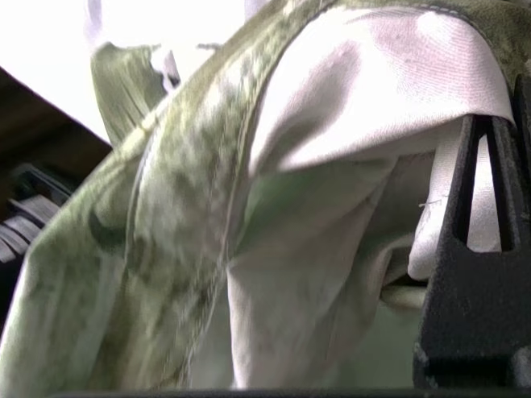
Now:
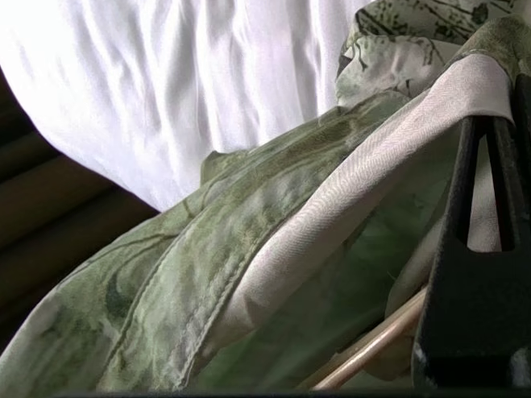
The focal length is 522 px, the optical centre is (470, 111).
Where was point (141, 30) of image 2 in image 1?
out of view
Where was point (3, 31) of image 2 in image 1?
out of view
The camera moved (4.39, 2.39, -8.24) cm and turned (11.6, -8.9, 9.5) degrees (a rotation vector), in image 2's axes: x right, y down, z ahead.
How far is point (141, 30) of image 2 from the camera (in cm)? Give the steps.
Same point in image 1: out of view, so can't triangulate
Depth ~ 41.6 cm
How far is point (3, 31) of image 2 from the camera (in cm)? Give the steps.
Same point in image 1: out of view, so can't triangulate
Depth ~ 55.1 cm
